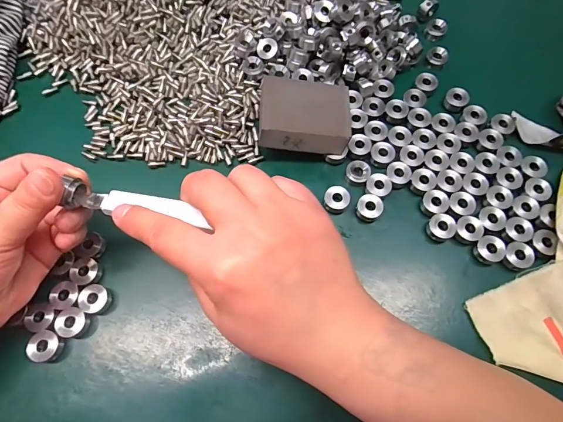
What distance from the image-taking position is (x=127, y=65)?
1.099 feet

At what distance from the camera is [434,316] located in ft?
0.846

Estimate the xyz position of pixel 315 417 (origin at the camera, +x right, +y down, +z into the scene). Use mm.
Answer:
(22, 133, 234)

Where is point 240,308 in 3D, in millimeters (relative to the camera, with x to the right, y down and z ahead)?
(-19, 44, 163)

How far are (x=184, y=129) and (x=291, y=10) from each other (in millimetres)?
158

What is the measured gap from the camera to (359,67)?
318 mm

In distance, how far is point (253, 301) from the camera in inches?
6.41

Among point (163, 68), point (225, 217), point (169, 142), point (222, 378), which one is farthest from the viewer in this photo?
point (163, 68)

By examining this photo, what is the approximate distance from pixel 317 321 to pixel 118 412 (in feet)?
0.527

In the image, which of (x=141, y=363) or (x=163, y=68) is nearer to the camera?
(x=141, y=363)

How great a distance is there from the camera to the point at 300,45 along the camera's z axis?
12.78 inches

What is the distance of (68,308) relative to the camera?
0.252m

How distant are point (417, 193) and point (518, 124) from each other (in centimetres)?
12.0

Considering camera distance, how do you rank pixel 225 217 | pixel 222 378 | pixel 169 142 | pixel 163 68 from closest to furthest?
pixel 225 217
pixel 222 378
pixel 169 142
pixel 163 68

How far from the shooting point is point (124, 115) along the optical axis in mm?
316

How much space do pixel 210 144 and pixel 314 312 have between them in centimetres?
18.6

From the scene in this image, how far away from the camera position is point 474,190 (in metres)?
0.289

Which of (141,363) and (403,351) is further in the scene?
(141,363)

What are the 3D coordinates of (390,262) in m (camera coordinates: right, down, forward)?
(0.085, 0.040, 0.281)

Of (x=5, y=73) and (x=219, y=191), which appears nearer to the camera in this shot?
(x=219, y=191)

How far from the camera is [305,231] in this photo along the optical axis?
0.575ft

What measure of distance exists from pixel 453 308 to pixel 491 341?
0.099 ft

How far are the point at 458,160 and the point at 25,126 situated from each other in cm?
37.3
